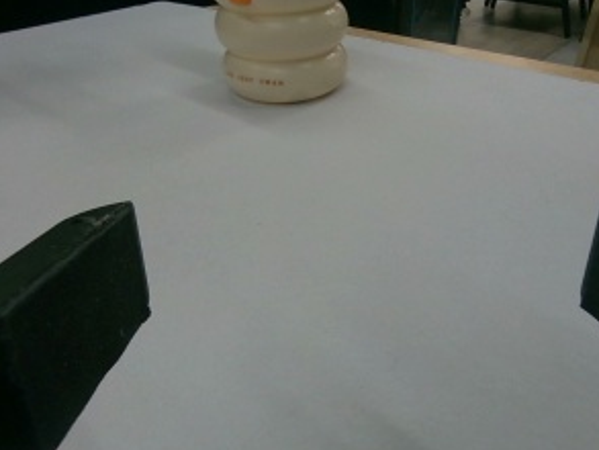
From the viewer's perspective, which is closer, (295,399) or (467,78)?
(295,399)

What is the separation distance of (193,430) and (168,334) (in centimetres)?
4.3

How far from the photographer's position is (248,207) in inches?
9.47

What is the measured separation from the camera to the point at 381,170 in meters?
0.261

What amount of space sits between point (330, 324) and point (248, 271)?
0.157 ft

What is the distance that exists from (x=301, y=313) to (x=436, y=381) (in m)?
0.057

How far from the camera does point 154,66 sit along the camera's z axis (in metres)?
0.442

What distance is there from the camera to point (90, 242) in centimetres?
7.5

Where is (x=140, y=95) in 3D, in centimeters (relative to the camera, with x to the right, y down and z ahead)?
(-13.2, -10.9, 38.1)

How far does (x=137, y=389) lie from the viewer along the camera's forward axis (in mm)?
157

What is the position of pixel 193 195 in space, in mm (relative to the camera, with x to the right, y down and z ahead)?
(-59, -17, 253)

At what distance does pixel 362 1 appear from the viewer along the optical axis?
146.8 centimetres

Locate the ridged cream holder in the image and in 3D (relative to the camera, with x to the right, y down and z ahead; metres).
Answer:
(281, 41), at (-0.012, -0.129, 0.315)

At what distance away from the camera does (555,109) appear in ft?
1.034

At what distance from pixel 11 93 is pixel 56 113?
0.076 metres

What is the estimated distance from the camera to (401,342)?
6.42 inches

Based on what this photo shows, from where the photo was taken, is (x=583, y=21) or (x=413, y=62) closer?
(x=413, y=62)

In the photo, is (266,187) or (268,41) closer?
(266,187)
